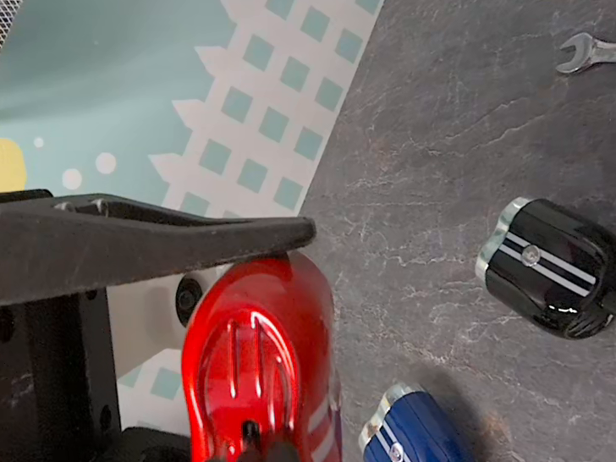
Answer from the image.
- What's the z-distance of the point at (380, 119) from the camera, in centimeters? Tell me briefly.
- Relative to the camera, the point at (380, 119) sits at a depth of 53.7cm.
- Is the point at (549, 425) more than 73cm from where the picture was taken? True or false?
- False
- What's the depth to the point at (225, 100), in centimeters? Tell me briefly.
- Measured from the camera, the point at (225, 100) is 62.8cm away.
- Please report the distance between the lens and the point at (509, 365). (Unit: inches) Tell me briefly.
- From where the picture was taken, the point at (509, 365) is about 13.3in away.
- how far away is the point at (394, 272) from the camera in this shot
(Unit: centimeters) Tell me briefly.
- Measured from the camera, the point at (394, 272) is 44.7cm away.
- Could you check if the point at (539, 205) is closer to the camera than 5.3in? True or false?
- False
